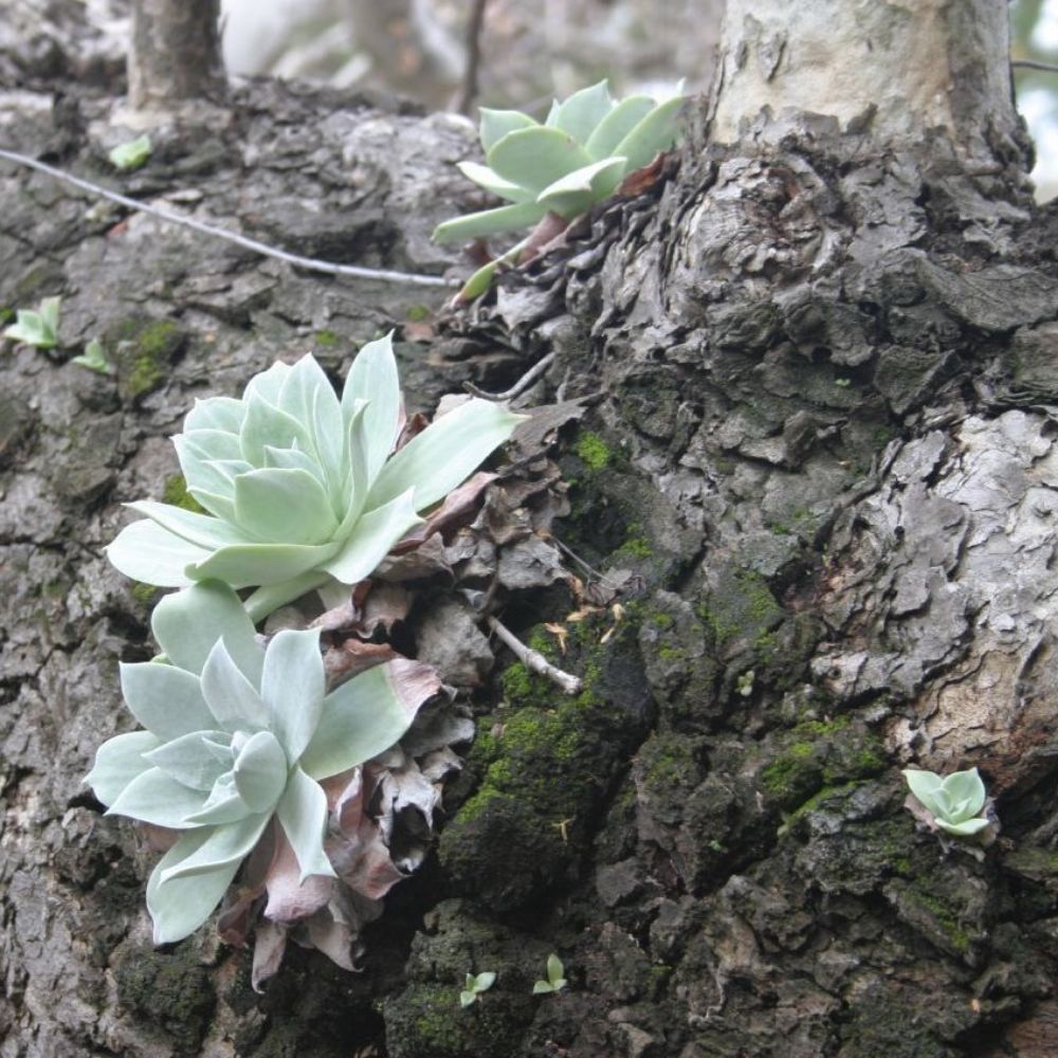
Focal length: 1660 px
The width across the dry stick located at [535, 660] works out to 0.8 cm.
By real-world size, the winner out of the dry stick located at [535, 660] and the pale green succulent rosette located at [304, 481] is the pale green succulent rosette.
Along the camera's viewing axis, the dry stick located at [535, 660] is 67.3 cm out.
